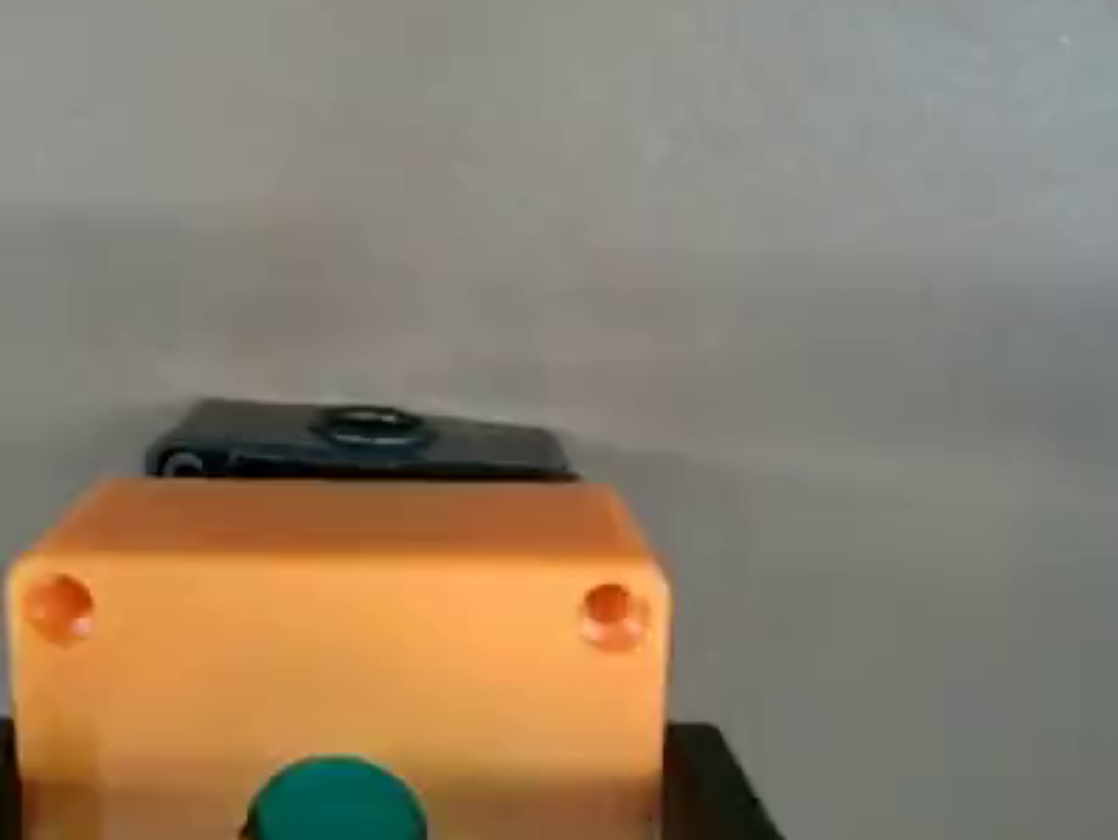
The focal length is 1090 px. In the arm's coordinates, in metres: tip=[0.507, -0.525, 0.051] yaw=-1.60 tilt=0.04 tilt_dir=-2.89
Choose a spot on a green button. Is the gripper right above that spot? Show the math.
Green button: pixel (341, 830)
Where the gripper would land: (351, 739)
Offset right in the picture ≈ 0.001 m
Offset up in the picture ≈ 0.002 m
Picture right, in the arm's axes = (cos(yaw), sin(yaw)) = (cos(-1.60), sin(-1.60)) = (-0.029, -1.000)
Picture up, in the arm's axes = (-sin(yaw), cos(yaw)) = (1.000, -0.029)
Move = offset right · picture right + offset up · picture up = 0.001 · (-0.029, -1.000) + 0.002 · (1.000, -0.029) = (0.002, -0.001) m
Target = tip + move = (0.507, -0.525) + (0.002, -0.001) = (0.509, -0.526) m
Distance to move = √(0.002² + (-0.001)²) = 0.002 m
Lined up (within 0.02 m)? 0.002 < 0.02, so yes
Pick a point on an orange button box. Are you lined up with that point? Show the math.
Orange button box: pixel (335, 596)
Where the gripper would land: (351, 739)
Offset right in the picture ≈ 0.000 m
Offset up in the picture ≈ 0.031 m
Picture right, in the arm's axes = (cos(yaw), sin(yaw)) = (cos(-1.60), sin(-1.60)) = (-0.029, -1.000)
Picture up, in the arm's axes = (-sin(yaw), cos(yaw)) = (1.000, -0.029)
Move = offset right · picture right + offset up · picture up = 0.000 · (-0.029, -1.000) + 0.031 · (1.000, -0.029) = (0.031, -0.001) m
Target = tip + move = (0.507, -0.525) + (0.031, -0.001) = (0.538, -0.526) m
Distance to move = √(0.031² + (-0.001)²) = 0.031 m
Lined up (within 0.02 m)? 0.031 ≥ 0.02, so no
